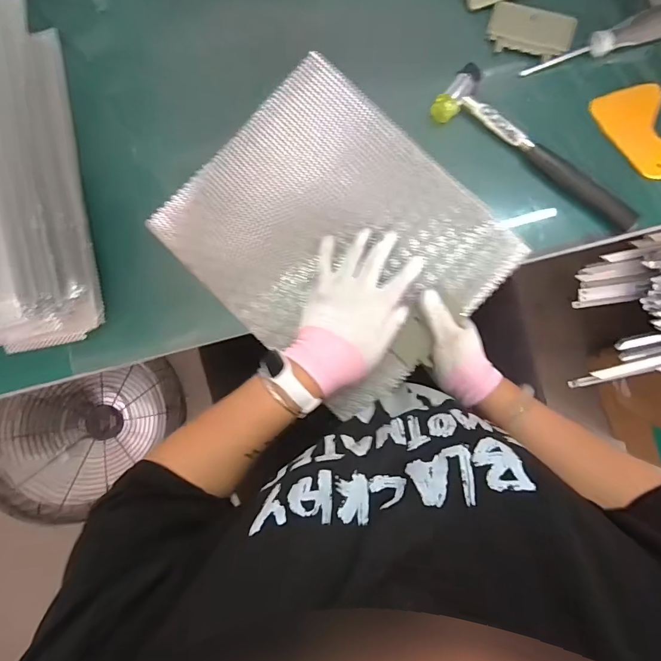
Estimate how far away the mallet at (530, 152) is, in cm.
43.8
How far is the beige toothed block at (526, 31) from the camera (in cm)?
44.4
